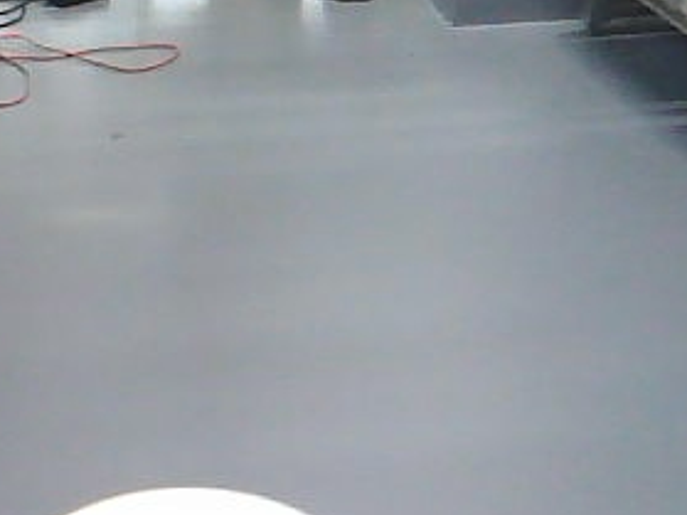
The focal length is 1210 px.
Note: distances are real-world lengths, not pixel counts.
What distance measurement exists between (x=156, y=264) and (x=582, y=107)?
1198 millimetres

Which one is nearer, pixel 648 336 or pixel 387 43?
pixel 648 336

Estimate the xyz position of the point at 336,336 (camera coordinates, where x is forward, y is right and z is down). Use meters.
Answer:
(2.060, -0.012, 0.133)

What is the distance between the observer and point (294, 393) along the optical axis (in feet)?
6.277

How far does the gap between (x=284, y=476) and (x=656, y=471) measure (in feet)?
1.748

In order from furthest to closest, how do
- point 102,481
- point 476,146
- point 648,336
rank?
point 476,146 > point 648,336 > point 102,481

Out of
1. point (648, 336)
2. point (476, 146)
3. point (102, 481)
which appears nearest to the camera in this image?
point (102, 481)

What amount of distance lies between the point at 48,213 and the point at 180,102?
593mm

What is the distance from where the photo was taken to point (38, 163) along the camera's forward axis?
2.549 meters

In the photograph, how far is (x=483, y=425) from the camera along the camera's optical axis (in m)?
1.879

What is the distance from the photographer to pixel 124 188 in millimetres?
2463

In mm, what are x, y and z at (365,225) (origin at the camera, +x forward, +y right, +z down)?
(2391, 43, -62)

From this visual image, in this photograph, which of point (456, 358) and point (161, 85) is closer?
point (456, 358)

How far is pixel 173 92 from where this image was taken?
2.905 meters

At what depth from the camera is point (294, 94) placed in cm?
292.3

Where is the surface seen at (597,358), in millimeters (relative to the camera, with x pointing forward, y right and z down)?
(2051, 409, 167)

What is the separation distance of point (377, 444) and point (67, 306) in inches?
24.48

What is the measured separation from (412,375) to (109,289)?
56.5 centimetres

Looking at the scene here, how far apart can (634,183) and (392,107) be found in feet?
1.905

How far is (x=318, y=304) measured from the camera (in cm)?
213.9

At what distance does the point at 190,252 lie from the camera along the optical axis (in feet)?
7.412

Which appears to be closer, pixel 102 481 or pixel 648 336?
pixel 102 481

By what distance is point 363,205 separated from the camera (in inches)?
96.90
